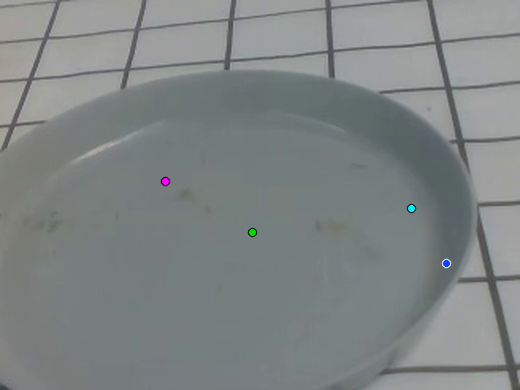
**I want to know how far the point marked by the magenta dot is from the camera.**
37.3 cm.

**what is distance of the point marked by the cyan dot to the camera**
34.6 cm.

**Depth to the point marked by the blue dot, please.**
31.6 cm.

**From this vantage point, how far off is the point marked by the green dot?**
34.5 cm.

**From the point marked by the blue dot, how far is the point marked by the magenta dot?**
11.7 cm.

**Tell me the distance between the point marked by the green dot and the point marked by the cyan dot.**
5.7 cm.

